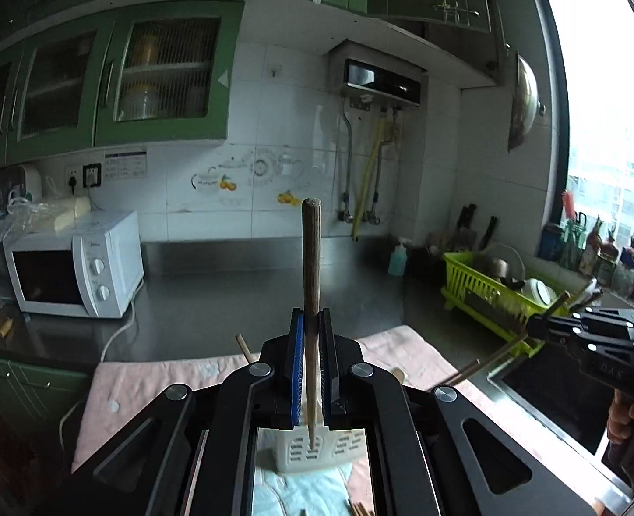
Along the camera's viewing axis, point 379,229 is 123.4 centimetres out.
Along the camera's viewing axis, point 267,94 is 86.0 centimetres out.
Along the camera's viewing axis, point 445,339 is 68.9 centimetres out.
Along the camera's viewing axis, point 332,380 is 6.9 centimetres out.
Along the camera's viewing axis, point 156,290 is 78.8 centimetres out.
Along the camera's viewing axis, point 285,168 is 99.5 centimetres out.
